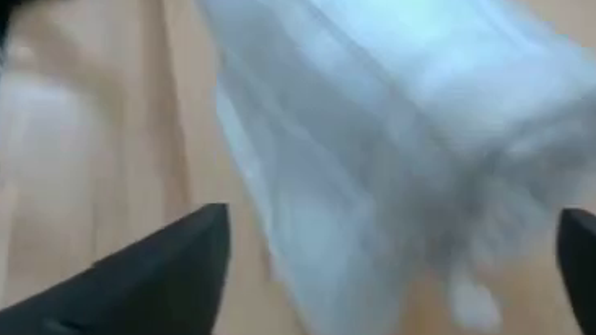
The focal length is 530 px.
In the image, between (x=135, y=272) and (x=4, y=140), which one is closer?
(x=135, y=272)

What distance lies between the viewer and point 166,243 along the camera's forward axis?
0.086 m

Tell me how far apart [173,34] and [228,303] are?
269 millimetres

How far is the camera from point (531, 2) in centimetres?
32.5

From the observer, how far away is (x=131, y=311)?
69 mm

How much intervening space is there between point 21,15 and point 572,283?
0.665 m

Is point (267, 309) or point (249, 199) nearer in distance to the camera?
point (267, 309)

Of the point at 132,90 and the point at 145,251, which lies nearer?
the point at 145,251

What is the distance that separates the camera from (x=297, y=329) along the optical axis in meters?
0.268

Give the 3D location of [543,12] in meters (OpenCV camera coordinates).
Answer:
(0.156, -0.099, 0.317)

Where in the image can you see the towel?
[394,148]

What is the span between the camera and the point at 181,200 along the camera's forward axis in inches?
13.80

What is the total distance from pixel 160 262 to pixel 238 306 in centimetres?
21.9

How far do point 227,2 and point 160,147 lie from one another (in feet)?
0.794

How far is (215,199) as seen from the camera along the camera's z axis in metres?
0.339

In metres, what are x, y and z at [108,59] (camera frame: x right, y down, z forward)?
(-0.170, -0.098, 0.488)

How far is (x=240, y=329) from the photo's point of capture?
28.2 centimetres

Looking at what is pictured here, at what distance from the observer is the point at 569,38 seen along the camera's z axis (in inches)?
11.74
